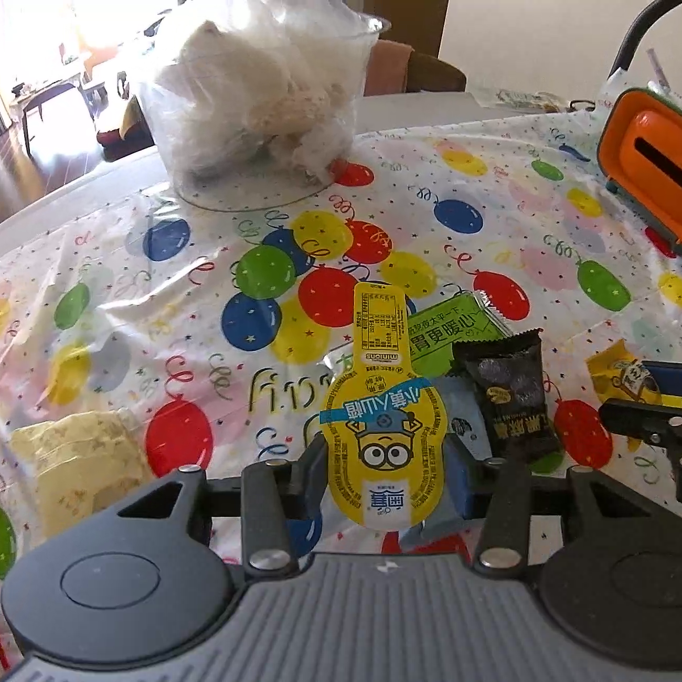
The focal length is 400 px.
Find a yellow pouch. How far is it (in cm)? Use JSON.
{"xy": [383, 420], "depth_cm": 15.4}
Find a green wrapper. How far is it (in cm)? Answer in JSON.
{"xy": [454, 328], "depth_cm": 23.1}
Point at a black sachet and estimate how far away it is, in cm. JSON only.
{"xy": [517, 399], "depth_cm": 19.6}
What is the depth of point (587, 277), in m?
0.30
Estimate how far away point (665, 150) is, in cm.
30.1
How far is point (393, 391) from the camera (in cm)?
16.1
